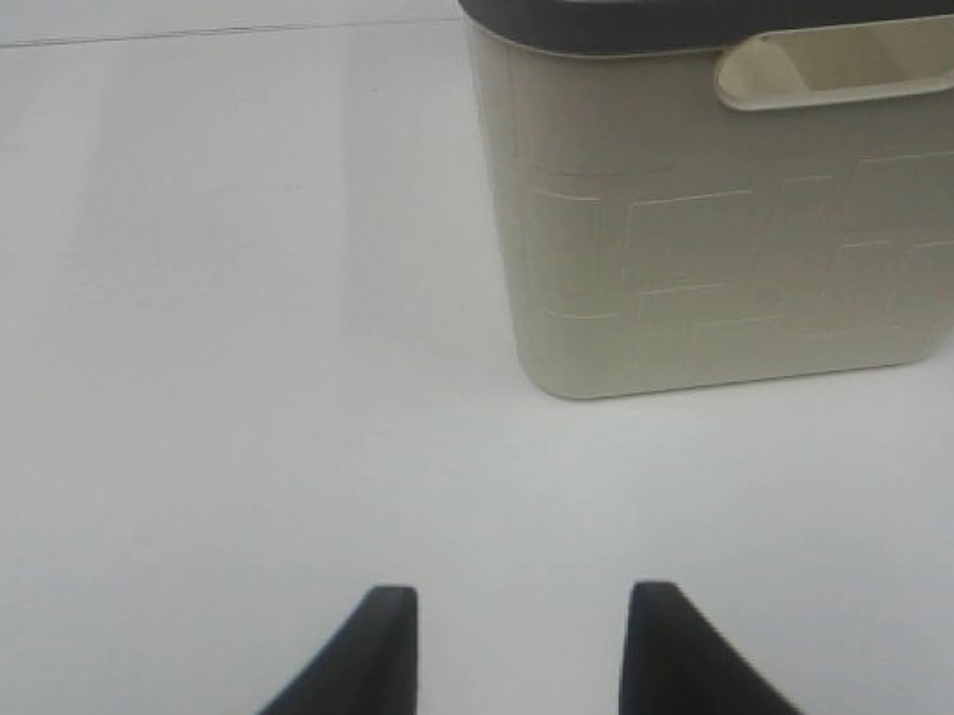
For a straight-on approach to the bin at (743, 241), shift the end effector 0.093 m to the right and 0.006 m up.
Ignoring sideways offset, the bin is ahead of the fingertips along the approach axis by 0.257 m.
